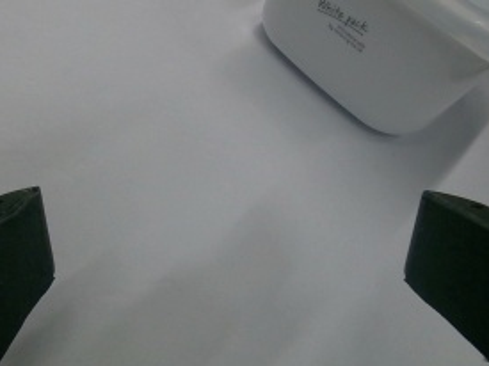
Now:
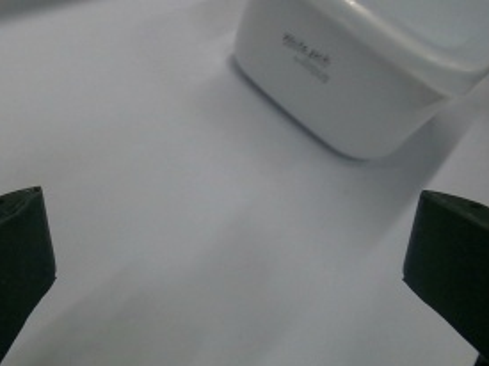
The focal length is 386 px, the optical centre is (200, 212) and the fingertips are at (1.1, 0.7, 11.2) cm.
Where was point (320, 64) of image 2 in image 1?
[357, 32]
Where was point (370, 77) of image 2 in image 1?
[411, 45]
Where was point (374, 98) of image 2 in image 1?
[412, 68]
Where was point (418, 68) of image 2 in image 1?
[465, 35]
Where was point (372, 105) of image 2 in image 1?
[410, 76]
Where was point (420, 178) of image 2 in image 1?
[448, 158]
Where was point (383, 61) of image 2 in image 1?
[426, 27]
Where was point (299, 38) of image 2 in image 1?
[336, 4]
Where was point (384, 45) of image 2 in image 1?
[431, 8]
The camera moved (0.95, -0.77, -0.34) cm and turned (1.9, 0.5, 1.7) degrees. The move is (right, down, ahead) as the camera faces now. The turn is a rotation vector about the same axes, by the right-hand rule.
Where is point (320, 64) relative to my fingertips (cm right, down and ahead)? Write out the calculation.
Match in image 1: (357, 32)
Lens distortion: small
Corrected for the turn = (357, 32) rotated by (-1.9, -0.5, -1.7) degrees = (346, 44)
Parallax in x = 346 - 320 = 26 px
Pixels from centre = 346 - 200 = 146 px
Depth = (focal length * move right - pixels from centre * move ahead) / parallax = (386 * 0.95 - 146 * (-0.34)) / 26 = (366.7 - (-49.64)) / 26 = 416.34 / 26 = 16.0 cm
Right of the camera = (x - centre x) * depth / focal length = (320 - 200) * 16.0 / 386 = 5.0 cm
Down from the camera = (y - centre y) * depth / focal length = (64 - 212) * 16.0 / 386 = -6.1 cm
From the fingertips = (right, down, depth) - fingertips = (5.0, -6.1, 16.0) - (1.1, 0.7, 11.2) = (3.9, -6.8, 4.8) cm
Between the fingers? no
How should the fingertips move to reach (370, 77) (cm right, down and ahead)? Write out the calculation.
Match in image 1: (411, 45)
Lens distortion: small
Corrected for the turn = (411, 45) rotated by (-1.9, -0.5, -1.7) degrees = (399, 55)
Parallax in x = 399 - 370 = 29 px
Pixels from centre = 399 - 200 = 199 px
Depth = (focal length * move right - pixels from centre * move ahead) / parallax = (386 * 0.95 - 199 * (-0.34)) / 29 = (366.7 - (-67.66)) / 29 = 434.36 / 29 = 15.0 cm
Right of the camera = (x - centre x) * depth / focal length = (370 - 200) * 15.0 / 386 = 6.6 cm
Down from the camera = (y - centre y) * depth / focal length = (77 - 212) * 15.0 / 386 = -5.2 cm
From the fingertips = (right, down, depth) - fingertips = (6.6, -5.2, 15.0) - (1.1, 0.7, 11.2) = (5.5, -5.9, 3.8) cm
Between the fingers? no
